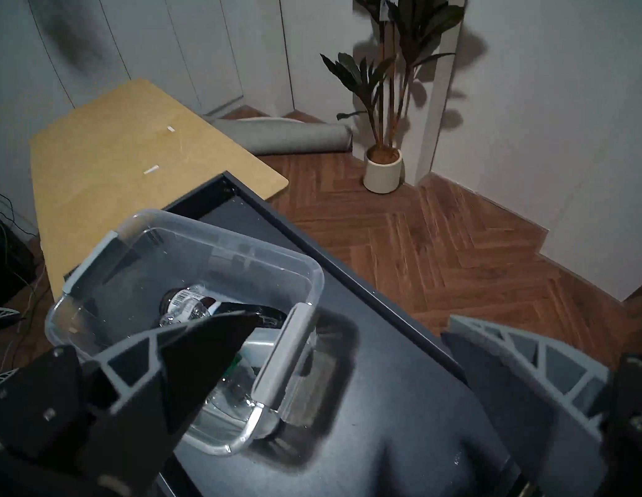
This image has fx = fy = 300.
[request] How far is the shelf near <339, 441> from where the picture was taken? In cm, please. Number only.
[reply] 36.8
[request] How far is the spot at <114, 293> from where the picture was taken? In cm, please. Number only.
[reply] 40.8
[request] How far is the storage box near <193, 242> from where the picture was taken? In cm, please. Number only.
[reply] 41.4
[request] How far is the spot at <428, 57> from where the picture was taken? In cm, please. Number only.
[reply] 119.9
